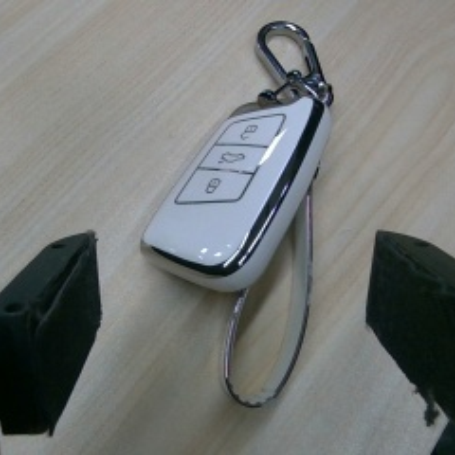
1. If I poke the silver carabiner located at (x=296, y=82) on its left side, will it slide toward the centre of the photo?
no
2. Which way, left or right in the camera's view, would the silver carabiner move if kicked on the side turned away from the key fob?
left
